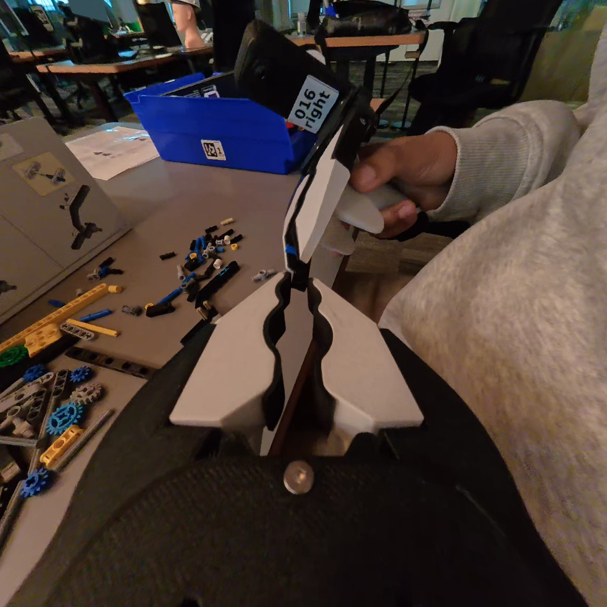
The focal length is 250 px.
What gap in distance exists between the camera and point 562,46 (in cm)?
272.3

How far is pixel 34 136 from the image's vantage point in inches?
9.76

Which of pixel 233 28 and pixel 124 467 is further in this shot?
pixel 233 28

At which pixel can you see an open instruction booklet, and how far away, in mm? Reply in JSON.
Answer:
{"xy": [49, 203], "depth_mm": 260}

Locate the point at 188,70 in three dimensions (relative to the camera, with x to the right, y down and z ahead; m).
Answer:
(-0.986, -2.000, 2.184)

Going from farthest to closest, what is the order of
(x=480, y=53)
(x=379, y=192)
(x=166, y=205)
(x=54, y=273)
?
(x=480, y=53), (x=166, y=205), (x=54, y=273), (x=379, y=192)

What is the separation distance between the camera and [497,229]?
6.54 inches

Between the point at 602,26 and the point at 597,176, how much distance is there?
474.8 centimetres

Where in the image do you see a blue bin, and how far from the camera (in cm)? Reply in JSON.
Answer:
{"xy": [229, 131], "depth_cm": 39.7}

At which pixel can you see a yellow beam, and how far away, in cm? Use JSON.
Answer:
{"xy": [56, 315], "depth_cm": 23.2}

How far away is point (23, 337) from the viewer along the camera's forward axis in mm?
216

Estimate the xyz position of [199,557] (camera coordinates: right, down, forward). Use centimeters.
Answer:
(-1.6, 4.0, 4.1)

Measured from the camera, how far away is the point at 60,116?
11.049 feet

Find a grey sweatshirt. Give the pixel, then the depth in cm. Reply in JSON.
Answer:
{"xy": [492, 328], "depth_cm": 13.1}

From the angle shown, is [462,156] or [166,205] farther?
[166,205]

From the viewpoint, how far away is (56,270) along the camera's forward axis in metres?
0.268

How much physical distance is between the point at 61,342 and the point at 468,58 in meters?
2.538

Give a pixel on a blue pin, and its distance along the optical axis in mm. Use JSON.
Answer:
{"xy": [291, 250], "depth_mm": 159}

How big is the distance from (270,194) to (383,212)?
230 mm

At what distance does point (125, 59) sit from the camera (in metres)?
1.832

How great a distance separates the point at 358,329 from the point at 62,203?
0.345 m

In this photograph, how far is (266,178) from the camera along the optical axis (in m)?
0.420
